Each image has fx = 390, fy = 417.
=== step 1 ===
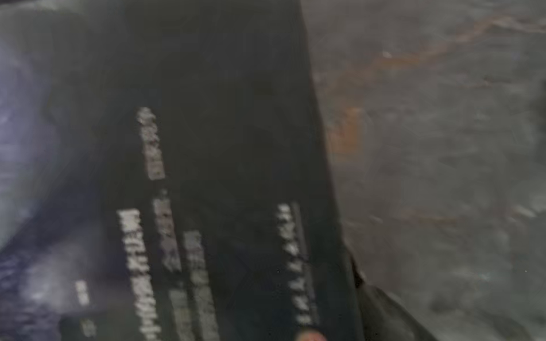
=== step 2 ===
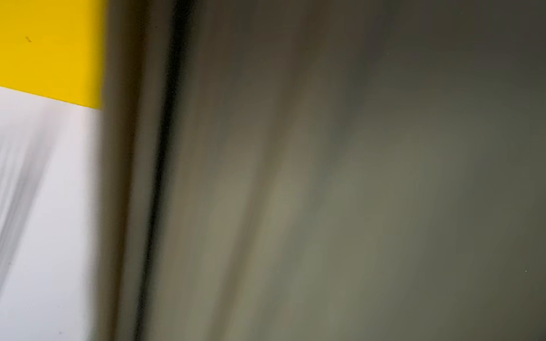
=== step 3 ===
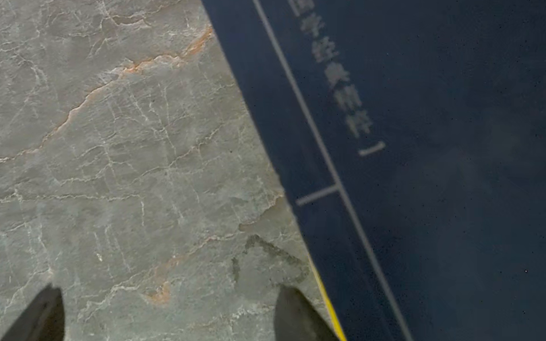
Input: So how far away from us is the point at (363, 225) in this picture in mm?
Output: About 88 mm
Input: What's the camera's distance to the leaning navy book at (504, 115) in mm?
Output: About 81 mm
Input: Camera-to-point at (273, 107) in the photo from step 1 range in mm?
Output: About 84 mm
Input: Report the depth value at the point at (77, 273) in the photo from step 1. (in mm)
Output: About 88 mm
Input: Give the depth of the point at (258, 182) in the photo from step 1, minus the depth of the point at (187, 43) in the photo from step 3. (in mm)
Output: -181 mm
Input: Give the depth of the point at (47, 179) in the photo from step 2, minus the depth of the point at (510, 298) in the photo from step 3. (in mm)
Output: 359 mm
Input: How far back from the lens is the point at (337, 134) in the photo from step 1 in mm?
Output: About 119 mm
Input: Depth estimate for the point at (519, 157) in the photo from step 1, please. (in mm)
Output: About 125 mm
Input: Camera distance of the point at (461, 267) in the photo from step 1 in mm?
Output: About 130 mm
